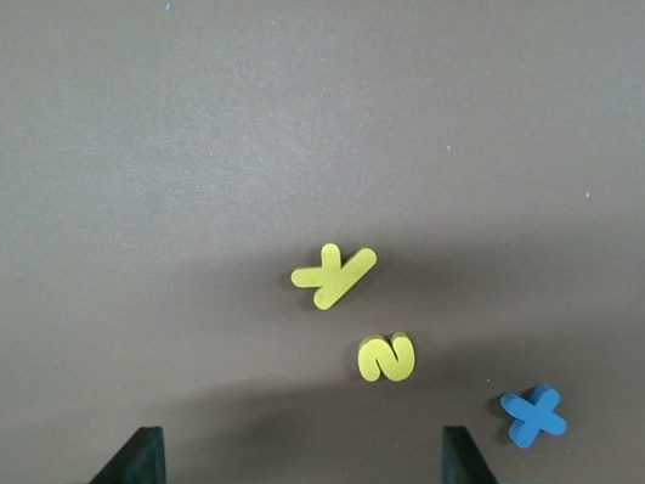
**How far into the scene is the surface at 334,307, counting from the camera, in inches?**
The depth is 8.2in.

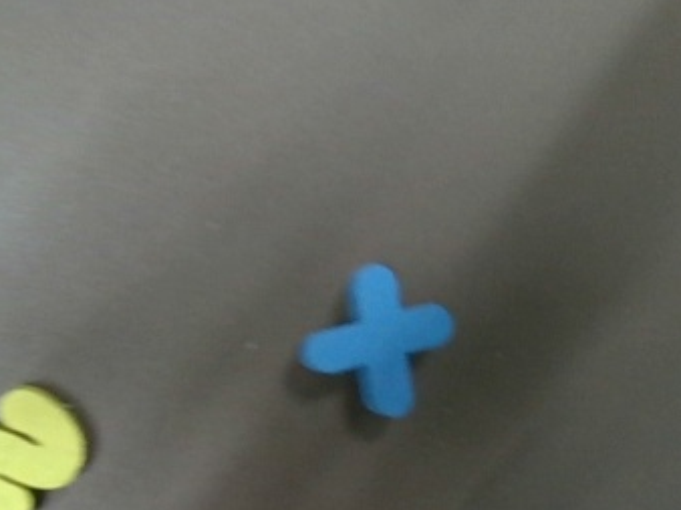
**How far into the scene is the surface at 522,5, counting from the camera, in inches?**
The depth is 7.0in.

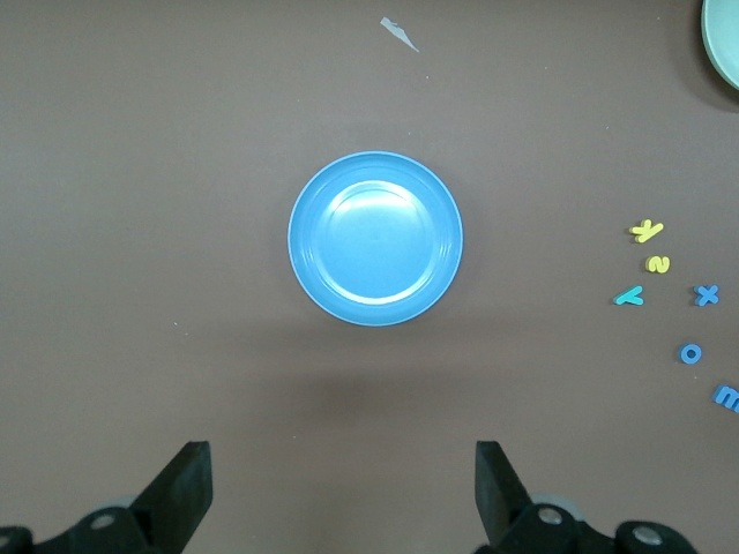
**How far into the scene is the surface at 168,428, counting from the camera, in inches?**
The depth is 21.9in.

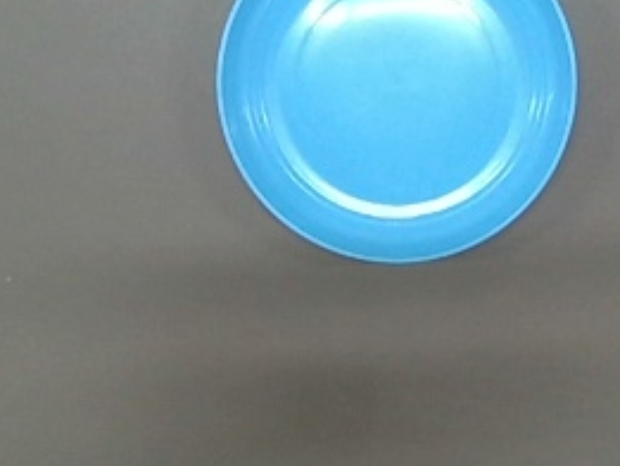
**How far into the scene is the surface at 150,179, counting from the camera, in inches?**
The depth is 21.5in.

